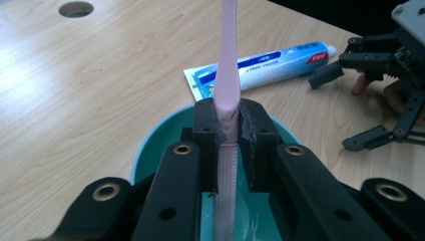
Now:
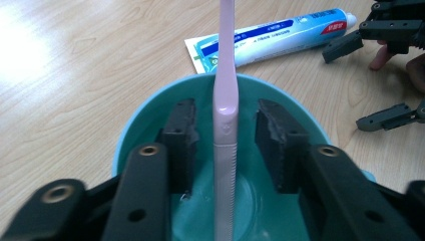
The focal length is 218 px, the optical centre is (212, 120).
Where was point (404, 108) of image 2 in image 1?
[382, 130]
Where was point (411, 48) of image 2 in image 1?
[385, 76]
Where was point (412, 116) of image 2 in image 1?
[390, 137]
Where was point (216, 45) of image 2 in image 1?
[212, 74]
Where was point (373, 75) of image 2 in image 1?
[355, 100]
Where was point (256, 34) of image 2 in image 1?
[248, 64]
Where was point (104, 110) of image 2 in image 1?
[110, 136]
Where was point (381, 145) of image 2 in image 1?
[366, 163]
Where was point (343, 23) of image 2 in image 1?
[325, 54]
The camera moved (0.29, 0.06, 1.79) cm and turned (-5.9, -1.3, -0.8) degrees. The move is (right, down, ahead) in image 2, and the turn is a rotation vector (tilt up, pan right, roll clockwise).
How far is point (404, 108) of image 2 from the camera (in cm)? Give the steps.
Same point in image 1: (382, 130)
Lens distortion: small
Corrected for the turn = (382, 130) rotated by (5.9, 1.3, 0.8) degrees = (390, 110)
Disparity in x = 390 - 404 = -14 px
Pixels from centre = 390 - 212 = 178 px
Depth = (focal length × move right - pixels from centre × move ahead) / disparity = (218 × 0.29 - 178 × 1.79) / (-14) = (63.22 - 318.62) / (-14) = -255.4 / (-14) = 18.2 cm
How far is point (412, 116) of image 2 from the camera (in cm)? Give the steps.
Same point in image 1: (390, 137)
Lens distortion: small
Corrected for the turn = (390, 137) rotated by (5.9, 1.3, 0.8) degrees = (398, 117)
Disparity in x = 398 - 412 = -14 px
Pixels from centre = 398 - 212 = 186 px
Depth = (focal length × move right - pixels from centre × move ahead) / disparity = (218 × 0.29 - 186 × 1.79) / (-14) = (63.22 - 332.94) / (-14) = -269.72 / (-14) = 19.3 cm
